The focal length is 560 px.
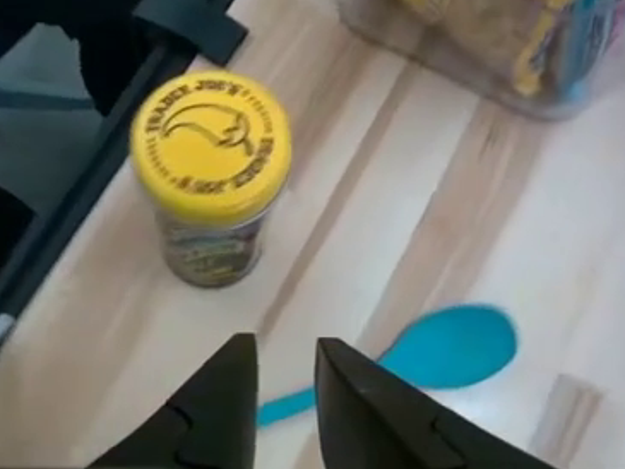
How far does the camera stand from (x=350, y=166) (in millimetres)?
289

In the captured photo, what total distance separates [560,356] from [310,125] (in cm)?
16.5

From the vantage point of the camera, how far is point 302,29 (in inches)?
12.10

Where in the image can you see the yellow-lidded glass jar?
(211, 178)

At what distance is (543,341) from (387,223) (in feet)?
0.304

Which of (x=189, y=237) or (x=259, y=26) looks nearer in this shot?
(x=189, y=237)

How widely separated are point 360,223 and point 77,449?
0.169 m

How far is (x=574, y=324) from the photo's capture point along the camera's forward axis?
0.285 metres

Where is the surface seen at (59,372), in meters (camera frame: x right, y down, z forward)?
(-0.115, 0.062, 0.236)

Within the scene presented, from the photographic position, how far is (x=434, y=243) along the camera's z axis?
0.285 meters

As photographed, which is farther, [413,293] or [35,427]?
[413,293]

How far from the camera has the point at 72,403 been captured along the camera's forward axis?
0.234m

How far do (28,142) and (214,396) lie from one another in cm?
108.9

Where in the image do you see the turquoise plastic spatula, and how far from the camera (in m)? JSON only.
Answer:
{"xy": [408, 360], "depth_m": 0.258}

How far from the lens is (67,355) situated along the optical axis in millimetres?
239

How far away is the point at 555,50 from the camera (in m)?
0.292

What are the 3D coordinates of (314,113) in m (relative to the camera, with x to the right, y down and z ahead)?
(0.000, -0.062, 0.294)

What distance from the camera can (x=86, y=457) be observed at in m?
0.229

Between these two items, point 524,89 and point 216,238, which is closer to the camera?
point 216,238
